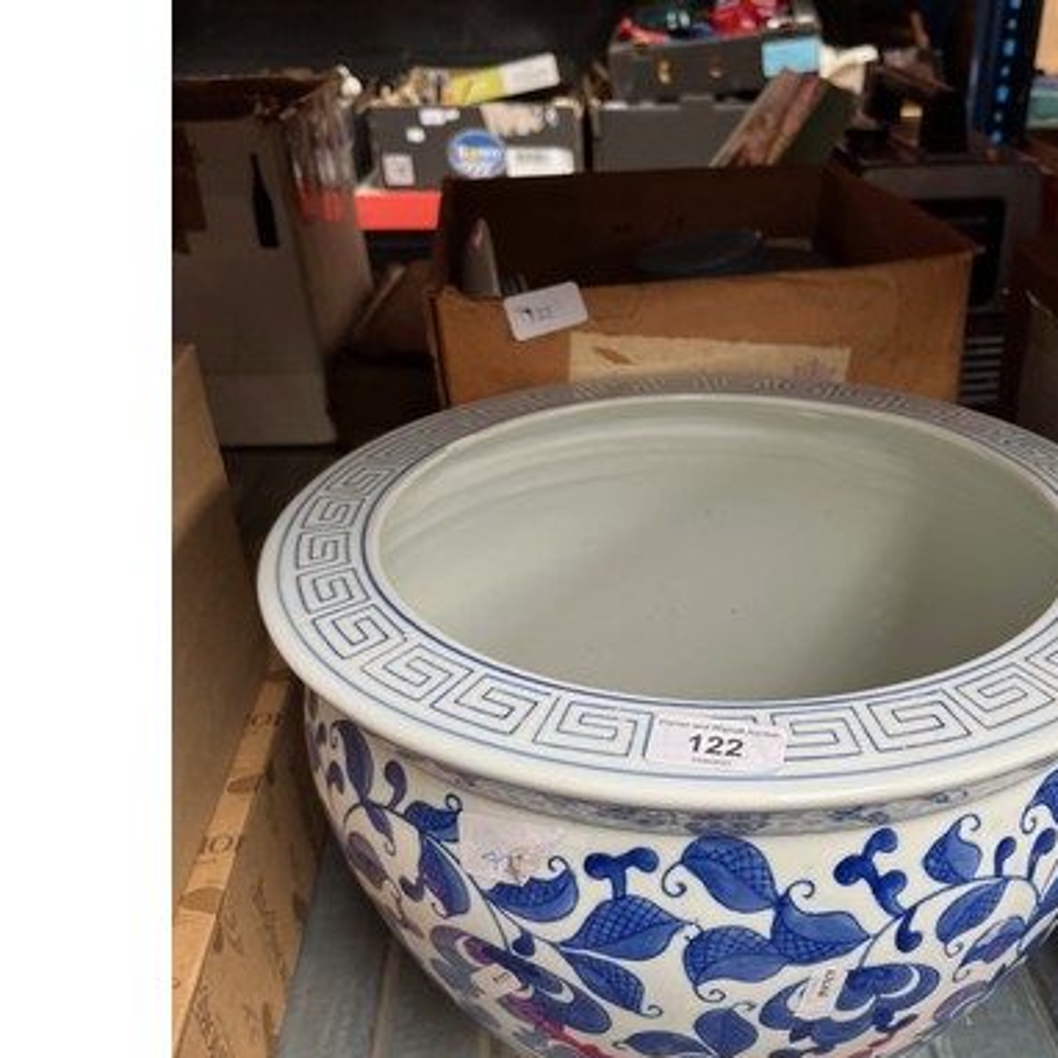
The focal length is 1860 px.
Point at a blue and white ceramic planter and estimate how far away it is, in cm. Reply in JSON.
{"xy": [718, 721], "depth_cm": 80.1}
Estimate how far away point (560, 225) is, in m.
1.40
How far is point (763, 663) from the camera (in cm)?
116.8
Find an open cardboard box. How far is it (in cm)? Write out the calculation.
Location: (704, 322)
Edge pixels: (433, 278), (965, 283)
Span in the image = √((965 − 433)² + (283 − 278)²) = 532 px
Real span ≈ 33.5 cm
Depth = focal length × real span / span in the image = 1860 × 33.5 / 532 = 117.1 cm
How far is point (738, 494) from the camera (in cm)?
111.8
